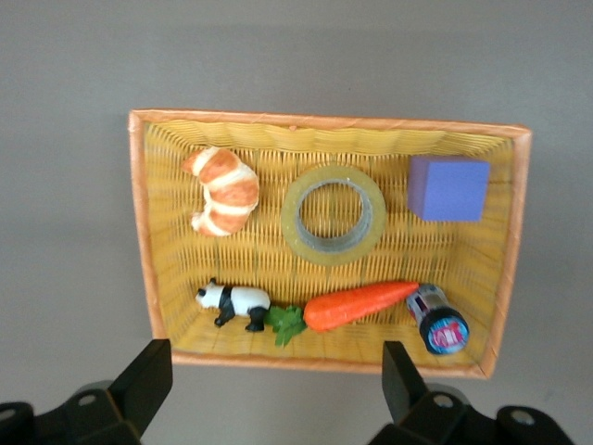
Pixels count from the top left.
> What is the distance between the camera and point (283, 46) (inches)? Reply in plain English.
15.4 inches, roughly.
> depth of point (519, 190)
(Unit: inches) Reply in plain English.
14.1 inches from the camera.
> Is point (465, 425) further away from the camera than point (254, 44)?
no
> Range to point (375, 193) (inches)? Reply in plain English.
Looks like 14.7 inches.
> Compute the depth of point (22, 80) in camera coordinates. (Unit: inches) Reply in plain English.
15.8 inches from the camera.
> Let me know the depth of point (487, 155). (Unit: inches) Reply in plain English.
Depth: 14.9 inches.
